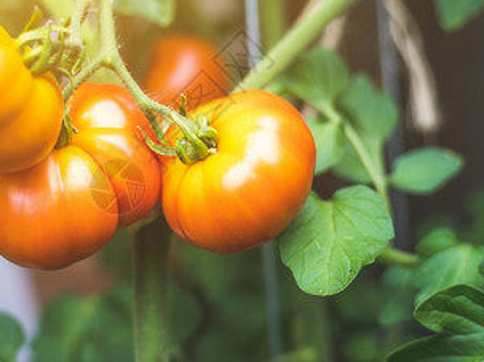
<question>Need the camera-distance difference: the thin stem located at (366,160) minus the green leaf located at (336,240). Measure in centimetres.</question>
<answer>approx. 11.0 cm</answer>
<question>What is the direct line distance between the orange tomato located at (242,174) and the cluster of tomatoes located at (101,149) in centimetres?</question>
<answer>approx. 5.7 cm</answer>
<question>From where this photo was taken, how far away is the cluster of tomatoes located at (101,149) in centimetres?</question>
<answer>approx. 45.3 cm</answer>
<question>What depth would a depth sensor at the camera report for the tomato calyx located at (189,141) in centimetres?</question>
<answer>approx. 45.0 cm</answer>
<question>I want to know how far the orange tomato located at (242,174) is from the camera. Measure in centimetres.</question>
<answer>approx. 44.8 cm</answer>
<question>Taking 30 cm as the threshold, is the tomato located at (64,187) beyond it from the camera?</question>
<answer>yes</answer>
